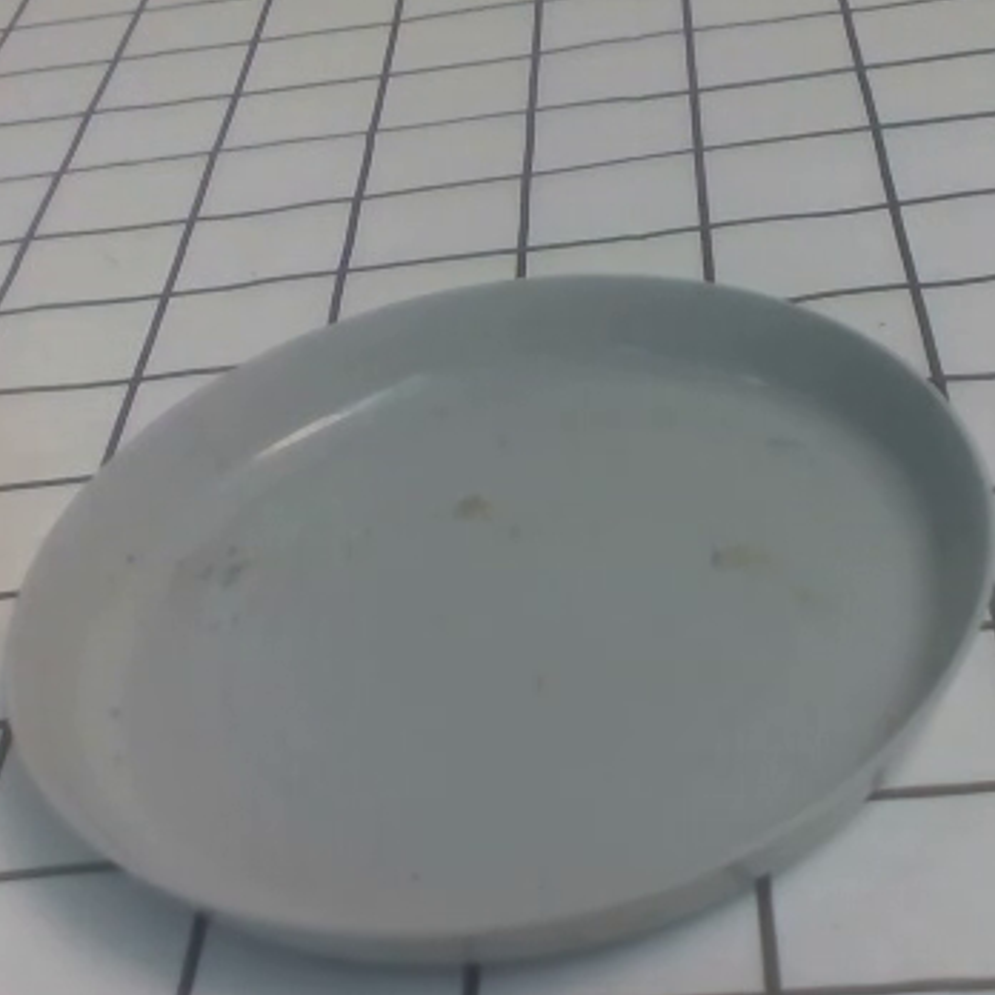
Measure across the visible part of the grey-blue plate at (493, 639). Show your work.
Actual size: about 18.2 cm
Opposite edges: (12, 620), (976, 620)
Size in pixels = 976 - 12 = 964 px
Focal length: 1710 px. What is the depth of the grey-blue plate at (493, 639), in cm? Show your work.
Depth = focal length * actual size / size in pixels = 1710 * 18.2 / 964 = 32.3 cm
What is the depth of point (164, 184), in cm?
49.0
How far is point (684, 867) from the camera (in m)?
0.287
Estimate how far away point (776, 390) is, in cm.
37.7
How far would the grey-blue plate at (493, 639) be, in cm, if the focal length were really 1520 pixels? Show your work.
Depth = focal length * actual size / size in pixels = 1520 * 18.2 / 964 = 28.7 cm
